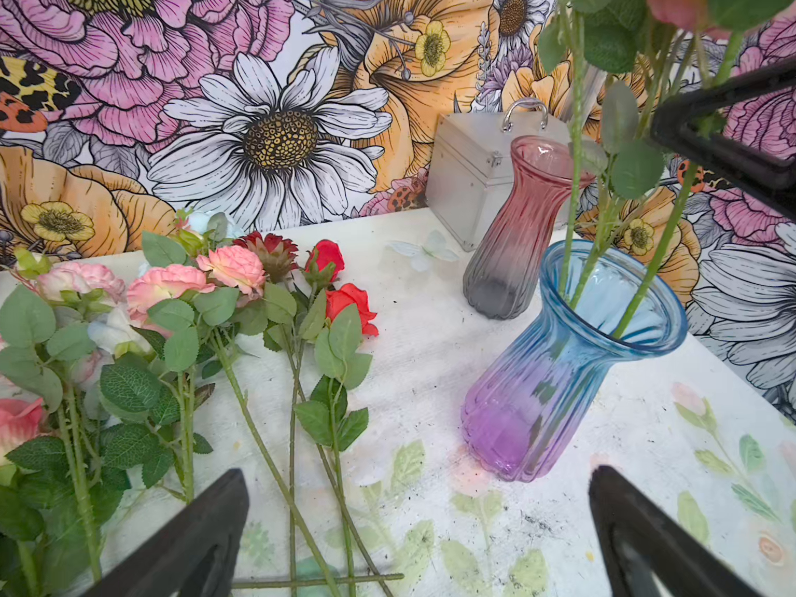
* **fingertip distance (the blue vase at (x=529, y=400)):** 21.8 cm
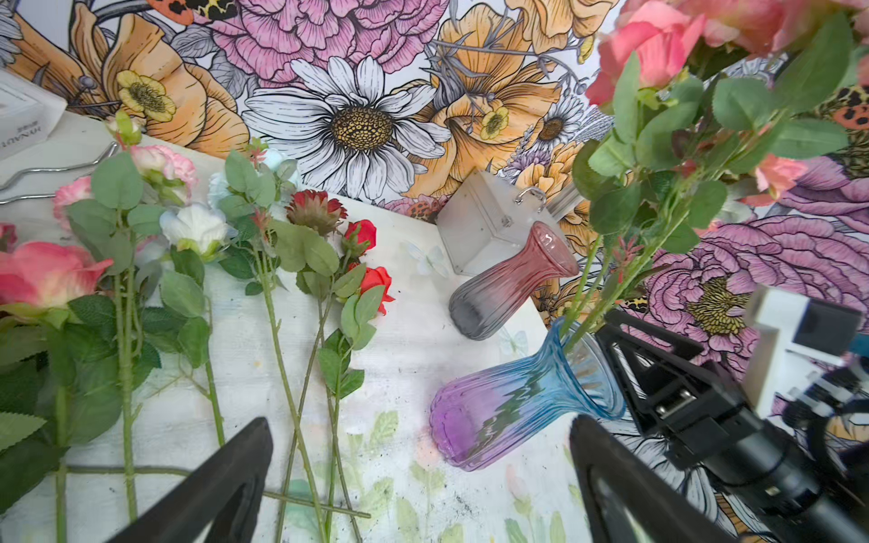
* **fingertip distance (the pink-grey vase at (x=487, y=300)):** 44.9 cm
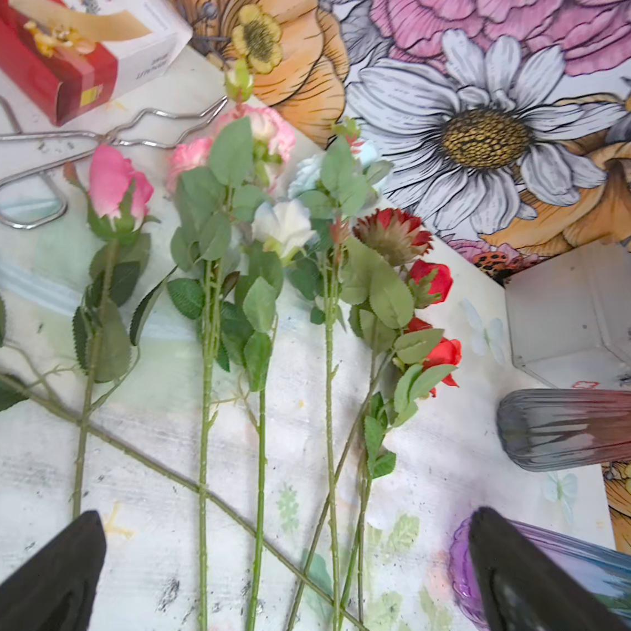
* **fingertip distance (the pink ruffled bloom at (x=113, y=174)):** 26.1 cm
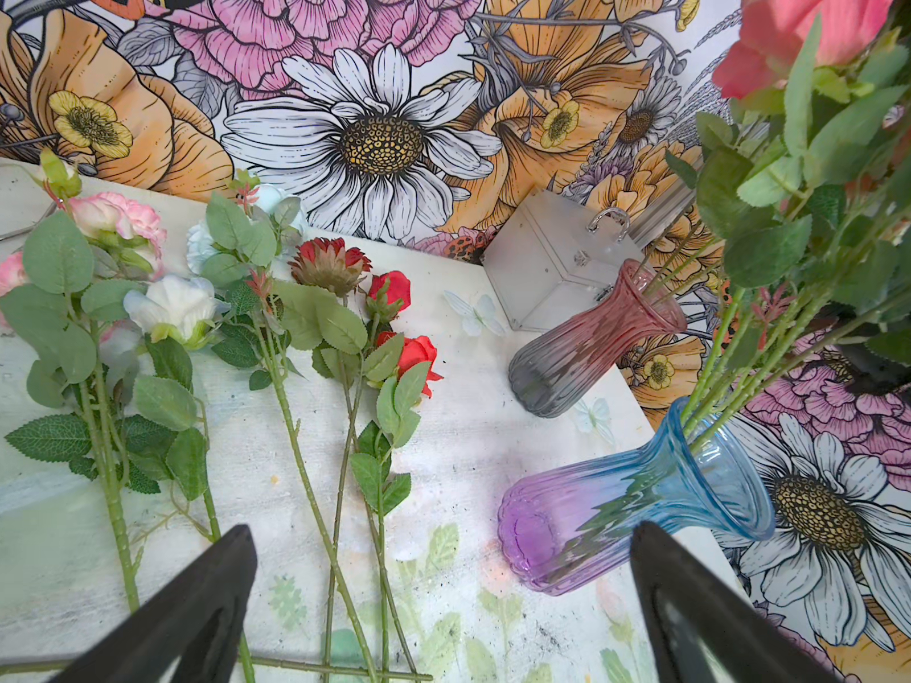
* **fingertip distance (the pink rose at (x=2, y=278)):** 35.2 cm
